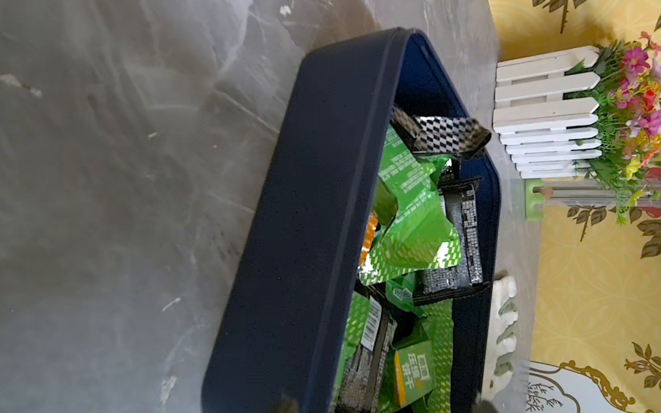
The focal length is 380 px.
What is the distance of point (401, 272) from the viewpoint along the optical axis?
0.229 meters

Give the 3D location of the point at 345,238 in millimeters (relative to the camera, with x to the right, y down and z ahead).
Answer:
(7, 11, 145)

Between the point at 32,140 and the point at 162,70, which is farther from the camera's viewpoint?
the point at 162,70

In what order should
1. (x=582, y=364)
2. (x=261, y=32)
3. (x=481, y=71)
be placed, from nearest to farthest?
1. (x=261, y=32)
2. (x=481, y=71)
3. (x=582, y=364)

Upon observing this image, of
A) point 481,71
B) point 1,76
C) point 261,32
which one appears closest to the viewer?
point 1,76

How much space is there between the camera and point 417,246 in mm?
213

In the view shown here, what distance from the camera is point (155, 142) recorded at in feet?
0.472

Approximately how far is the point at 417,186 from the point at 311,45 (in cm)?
9.1

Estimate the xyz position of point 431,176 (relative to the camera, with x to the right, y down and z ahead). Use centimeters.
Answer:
(6.3, -1.7, 22.8)

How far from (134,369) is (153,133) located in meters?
0.077

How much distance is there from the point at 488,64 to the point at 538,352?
58.1 cm

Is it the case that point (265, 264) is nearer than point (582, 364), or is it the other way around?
point (265, 264)

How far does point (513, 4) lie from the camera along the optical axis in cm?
48.6

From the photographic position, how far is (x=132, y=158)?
138 millimetres

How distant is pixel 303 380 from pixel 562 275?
820mm

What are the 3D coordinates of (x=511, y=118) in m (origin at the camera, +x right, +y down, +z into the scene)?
(0.235, -0.106, 0.468)

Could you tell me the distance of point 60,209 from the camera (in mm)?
123

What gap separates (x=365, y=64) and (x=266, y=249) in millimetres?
88

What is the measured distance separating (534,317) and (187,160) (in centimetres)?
82.6

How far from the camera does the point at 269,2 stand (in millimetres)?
183

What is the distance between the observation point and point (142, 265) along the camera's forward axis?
0.141 m

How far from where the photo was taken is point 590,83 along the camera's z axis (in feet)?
1.350

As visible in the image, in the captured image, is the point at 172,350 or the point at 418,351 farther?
the point at 418,351
